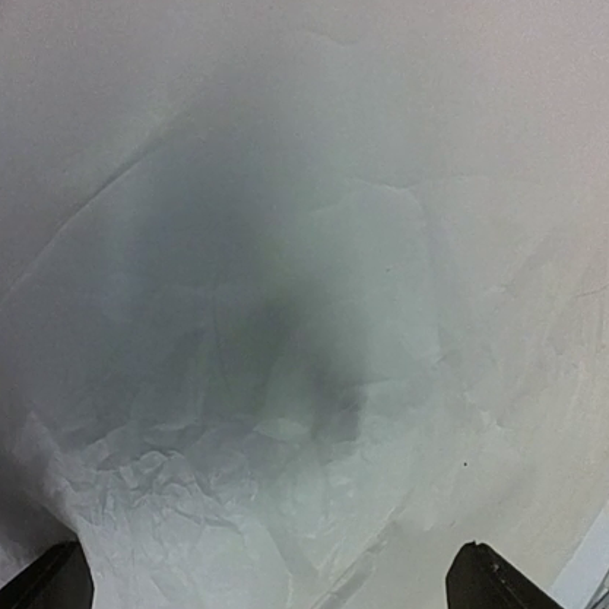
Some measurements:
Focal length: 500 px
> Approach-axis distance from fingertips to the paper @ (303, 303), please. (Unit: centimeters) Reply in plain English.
Only counting the approach direction, the paper @ (303, 303) is forward of the fingertip plane by 3.3 centimeters.
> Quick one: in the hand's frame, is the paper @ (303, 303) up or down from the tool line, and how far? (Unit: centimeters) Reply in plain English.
The up/down move of the end effector in its own frame that lines it up with the paper @ (303, 303) is 4.6 centimeters up.
